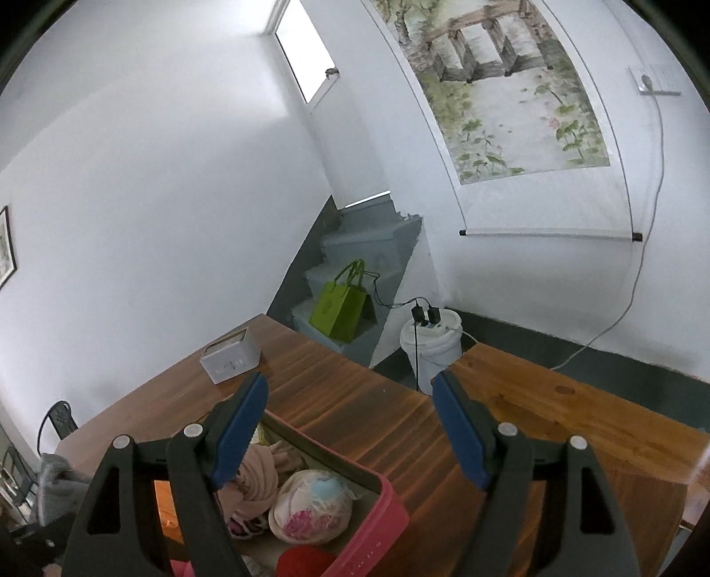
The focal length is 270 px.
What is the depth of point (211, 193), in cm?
162.2
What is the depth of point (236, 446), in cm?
7.3
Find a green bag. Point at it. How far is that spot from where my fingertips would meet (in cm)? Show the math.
Where the fingertips would meet: pixel (351, 378), depth: about 12.9 cm
Green bag: pixel (344, 313), depth: about 121.6 cm
Forward = object depth - fingertip depth = 121.6 - 12.9 = 108.7 cm
Right of the fingertips: about -2.3 cm
Down from the fingertips: about 1.1 cm
Distance = sqrt(forward^2 + right^2 + down^2) = sqrt(108.7^2 + (-2.3)^2 + 1.1^2) = 108.7 cm
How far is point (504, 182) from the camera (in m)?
0.808
